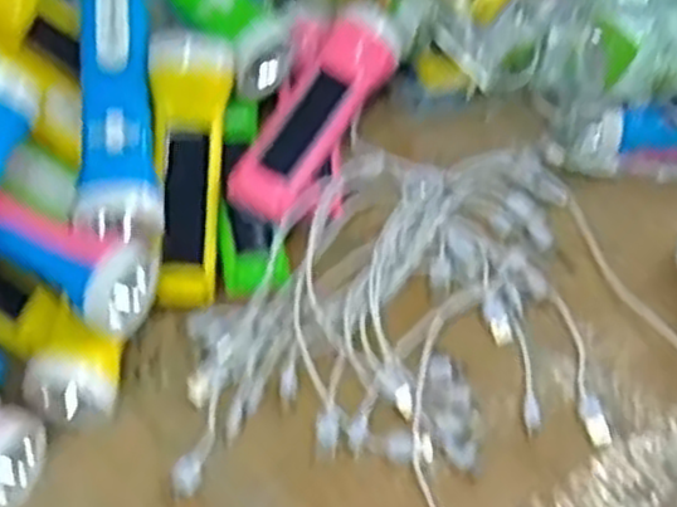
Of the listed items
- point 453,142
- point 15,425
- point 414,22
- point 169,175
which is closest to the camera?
point 15,425

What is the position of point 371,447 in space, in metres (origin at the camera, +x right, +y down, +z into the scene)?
(0.021, 0.120, 0.579)

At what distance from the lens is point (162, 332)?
1.983ft

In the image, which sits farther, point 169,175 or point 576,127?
point 576,127

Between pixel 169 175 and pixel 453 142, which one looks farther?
pixel 453 142

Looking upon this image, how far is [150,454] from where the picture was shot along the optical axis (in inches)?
22.33

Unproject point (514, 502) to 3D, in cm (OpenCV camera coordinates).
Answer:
(10.7, 15.2, 57.0)

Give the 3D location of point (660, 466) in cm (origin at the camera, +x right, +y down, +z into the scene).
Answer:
(20.1, 13.3, 58.5)

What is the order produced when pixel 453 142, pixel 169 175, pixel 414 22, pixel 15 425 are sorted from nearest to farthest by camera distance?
1. pixel 15 425
2. pixel 169 175
3. pixel 414 22
4. pixel 453 142

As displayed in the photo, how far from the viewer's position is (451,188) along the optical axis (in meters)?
0.66

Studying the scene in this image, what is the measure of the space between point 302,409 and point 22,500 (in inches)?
6.82

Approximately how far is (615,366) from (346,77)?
10.40 inches

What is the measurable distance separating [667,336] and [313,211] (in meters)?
0.25

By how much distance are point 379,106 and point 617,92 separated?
173mm

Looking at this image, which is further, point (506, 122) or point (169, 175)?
point (506, 122)

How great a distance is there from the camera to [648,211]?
2.215 ft

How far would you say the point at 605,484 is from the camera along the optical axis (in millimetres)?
579

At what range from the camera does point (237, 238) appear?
614mm

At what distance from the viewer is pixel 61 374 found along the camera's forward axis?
54.5 centimetres

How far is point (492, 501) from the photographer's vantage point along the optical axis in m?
0.57

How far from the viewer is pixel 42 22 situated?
0.64 meters

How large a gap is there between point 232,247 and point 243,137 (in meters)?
0.09

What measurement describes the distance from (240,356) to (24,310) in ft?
0.45
